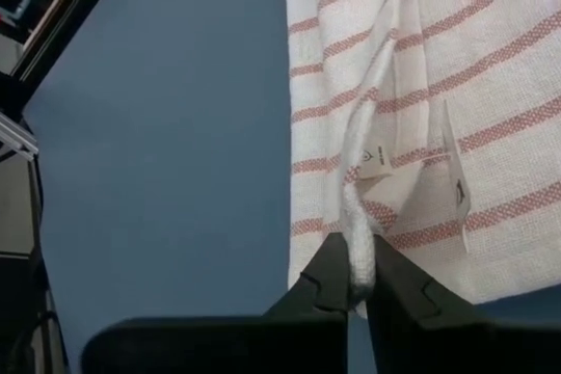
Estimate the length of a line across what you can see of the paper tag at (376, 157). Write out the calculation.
True size ≈ 1.7 cm
Edges: (376, 136), (376, 177)
Size in the image = 177 − 136 = 41 px
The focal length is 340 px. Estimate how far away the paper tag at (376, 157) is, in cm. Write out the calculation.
Depth = focal length × true size ÷ size in the image = 340 × 1.7 ÷ 41 = 14.1 cm
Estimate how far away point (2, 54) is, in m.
2.801
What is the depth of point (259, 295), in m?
0.176
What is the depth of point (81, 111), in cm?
34.5
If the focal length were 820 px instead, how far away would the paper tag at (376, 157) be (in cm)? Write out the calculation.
Depth = focal length × true size ÷ size in the image = 820 × 1.7 ÷ 41 = 34.0 cm
